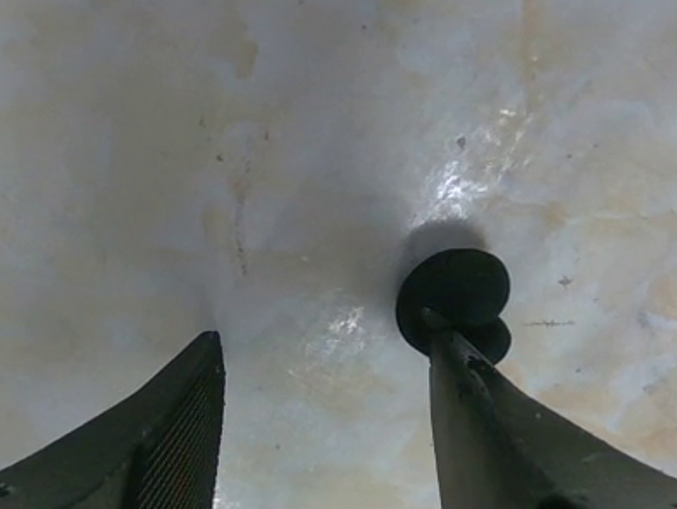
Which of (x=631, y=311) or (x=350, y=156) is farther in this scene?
(x=631, y=311)

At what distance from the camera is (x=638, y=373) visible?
0.17m

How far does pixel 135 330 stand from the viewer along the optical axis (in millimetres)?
149

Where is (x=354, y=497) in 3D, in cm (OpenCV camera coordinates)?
(0.4, 5.8, 17.6)

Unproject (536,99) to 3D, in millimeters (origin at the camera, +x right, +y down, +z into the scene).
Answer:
(37, -29, 139)

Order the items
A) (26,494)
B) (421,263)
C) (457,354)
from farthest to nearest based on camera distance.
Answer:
(421,263) → (457,354) → (26,494)

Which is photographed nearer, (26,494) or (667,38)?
(26,494)

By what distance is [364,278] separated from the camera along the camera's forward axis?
0.15m

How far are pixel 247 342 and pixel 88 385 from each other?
34mm

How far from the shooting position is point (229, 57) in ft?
0.42

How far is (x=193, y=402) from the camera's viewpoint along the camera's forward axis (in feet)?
0.36

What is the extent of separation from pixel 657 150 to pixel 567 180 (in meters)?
0.02

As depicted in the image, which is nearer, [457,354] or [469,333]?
[457,354]

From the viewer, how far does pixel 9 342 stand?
146mm

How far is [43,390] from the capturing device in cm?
15.2

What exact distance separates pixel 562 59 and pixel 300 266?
0.06 meters

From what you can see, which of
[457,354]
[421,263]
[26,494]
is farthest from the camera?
[421,263]

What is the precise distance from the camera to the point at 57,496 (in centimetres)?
7.1

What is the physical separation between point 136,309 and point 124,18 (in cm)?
5.6

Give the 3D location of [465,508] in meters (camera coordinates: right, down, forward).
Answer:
(0.019, 0.037, 0.110)

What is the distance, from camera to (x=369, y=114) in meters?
0.14

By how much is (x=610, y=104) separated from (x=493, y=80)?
0.02 m

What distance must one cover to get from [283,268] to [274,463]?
5.0cm
